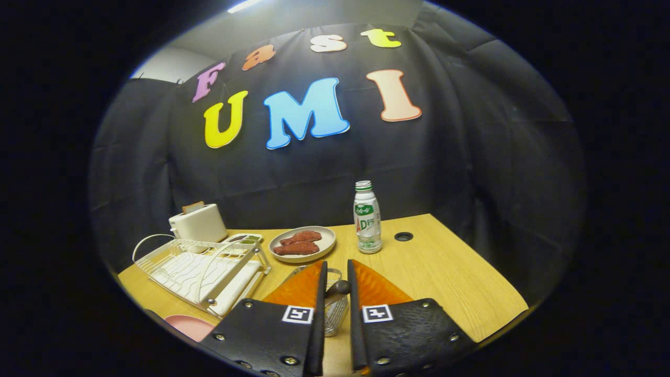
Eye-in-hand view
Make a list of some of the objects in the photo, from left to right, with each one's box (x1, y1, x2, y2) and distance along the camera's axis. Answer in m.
1. yellow letter U: [204, 91, 248, 148]; 0.645 m
2. blue letter M: [263, 77, 349, 150]; 0.577 m
3. white plate: [269, 226, 336, 263]; 0.467 m
4. brown fried meat: [273, 241, 319, 256]; 0.441 m
5. brown fried meat: [280, 230, 321, 246]; 0.516 m
6. white plastic bottle: [354, 181, 382, 254]; 0.374 m

